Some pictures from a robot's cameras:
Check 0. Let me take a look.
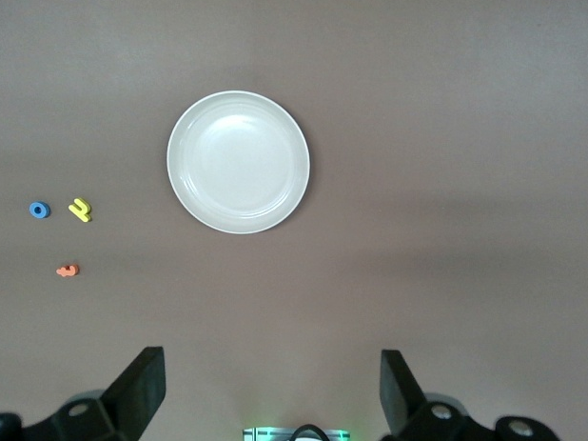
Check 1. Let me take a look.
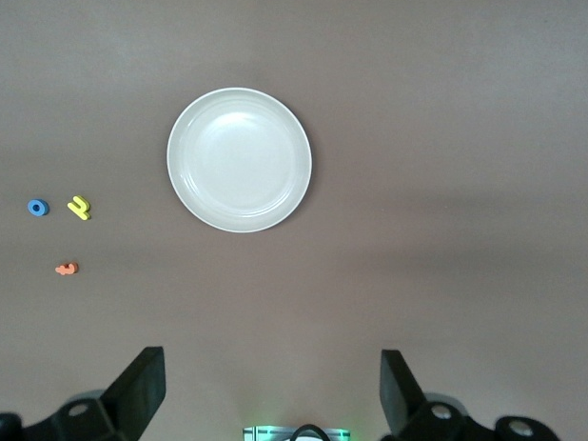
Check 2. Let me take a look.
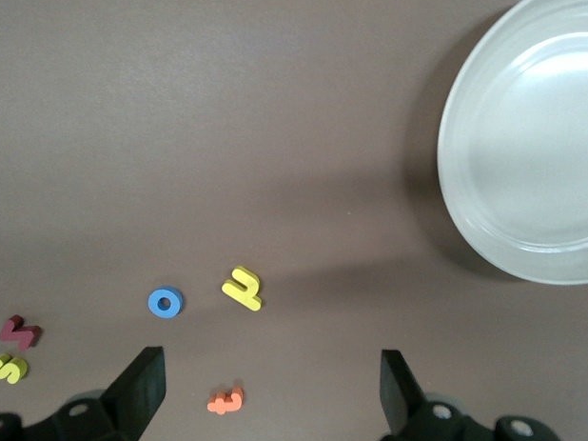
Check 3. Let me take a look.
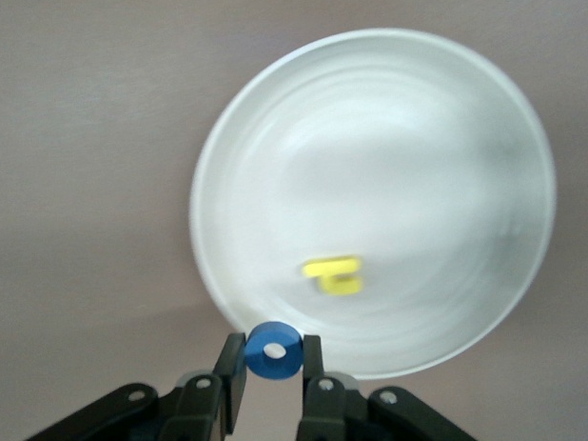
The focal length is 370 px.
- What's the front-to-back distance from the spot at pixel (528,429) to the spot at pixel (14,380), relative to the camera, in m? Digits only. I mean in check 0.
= 0.570
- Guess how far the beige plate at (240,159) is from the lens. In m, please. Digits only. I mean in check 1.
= 0.527
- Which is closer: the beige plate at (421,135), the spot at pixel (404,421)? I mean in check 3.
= spot at pixel (404,421)
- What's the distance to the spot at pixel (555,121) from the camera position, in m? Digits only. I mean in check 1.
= 0.501
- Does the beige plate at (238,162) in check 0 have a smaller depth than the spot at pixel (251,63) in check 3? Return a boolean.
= False
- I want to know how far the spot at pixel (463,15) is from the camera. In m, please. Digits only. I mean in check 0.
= 0.475
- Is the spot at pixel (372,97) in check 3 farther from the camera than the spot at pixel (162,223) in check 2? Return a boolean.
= False
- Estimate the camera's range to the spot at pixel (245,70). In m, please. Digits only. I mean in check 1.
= 0.496
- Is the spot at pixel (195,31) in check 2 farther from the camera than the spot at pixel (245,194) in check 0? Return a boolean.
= False
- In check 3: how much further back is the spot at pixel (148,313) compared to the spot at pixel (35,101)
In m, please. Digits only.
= 0.035
